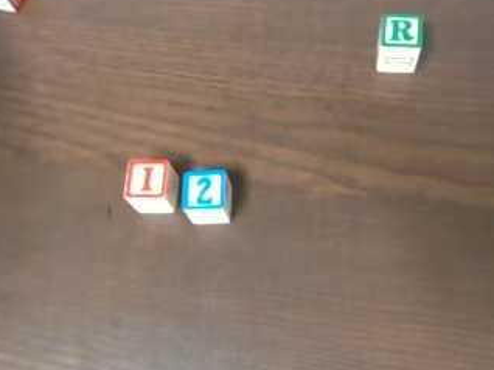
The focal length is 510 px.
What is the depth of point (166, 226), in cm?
38.0
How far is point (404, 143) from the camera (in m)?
0.38
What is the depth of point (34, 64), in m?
0.44
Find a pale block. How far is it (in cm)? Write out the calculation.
Position in the image: (207, 191)
Edges: (207, 170), (207, 223)
Apparent span = 223 - 170 = 53 px
Real span ≈ 3.7 cm
Depth = focal length * real span / apparent span = 510 * 3.7 / 53 = 35.6 cm
